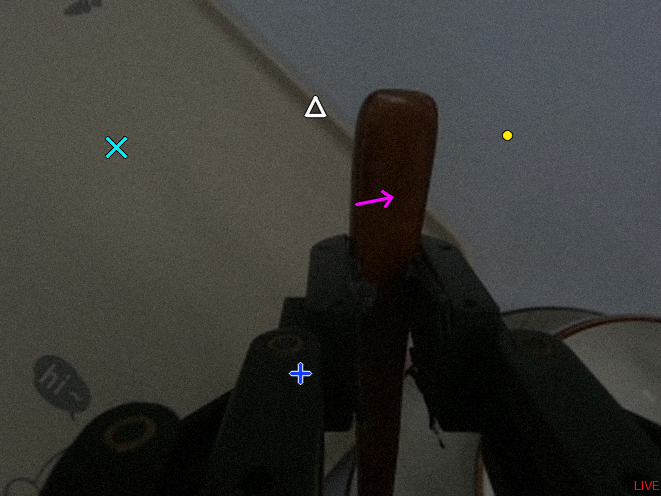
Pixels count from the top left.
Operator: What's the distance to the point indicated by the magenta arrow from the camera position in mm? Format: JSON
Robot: {"answer_mm": 90}
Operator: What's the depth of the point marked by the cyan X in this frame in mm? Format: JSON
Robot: {"answer_mm": 228}
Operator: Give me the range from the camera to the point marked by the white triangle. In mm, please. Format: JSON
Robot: {"answer_mm": 228}
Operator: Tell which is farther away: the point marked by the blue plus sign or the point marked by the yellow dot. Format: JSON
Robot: {"answer": "point marked by the yellow dot"}
